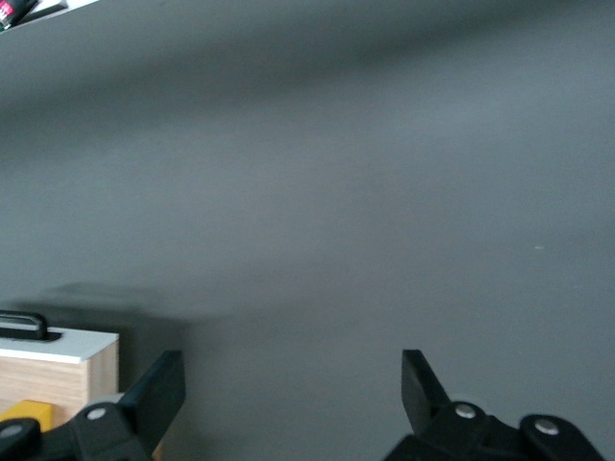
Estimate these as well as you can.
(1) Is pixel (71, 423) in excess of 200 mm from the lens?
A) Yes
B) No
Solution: B
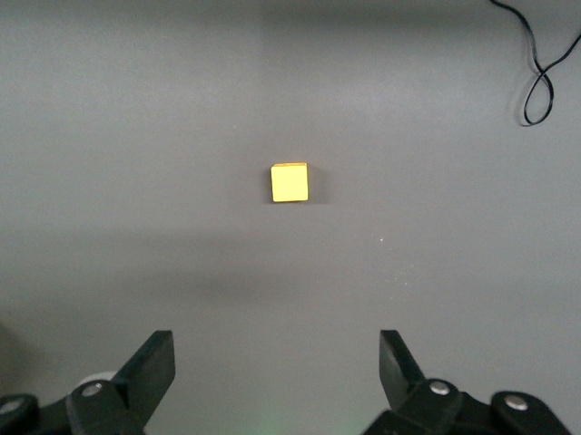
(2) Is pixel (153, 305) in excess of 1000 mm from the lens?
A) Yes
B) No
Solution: B
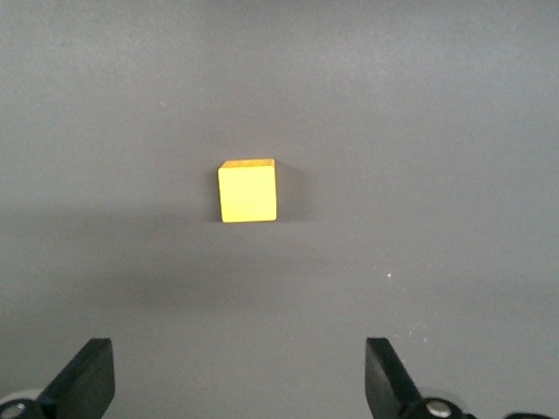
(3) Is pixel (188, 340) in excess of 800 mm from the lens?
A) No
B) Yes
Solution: A
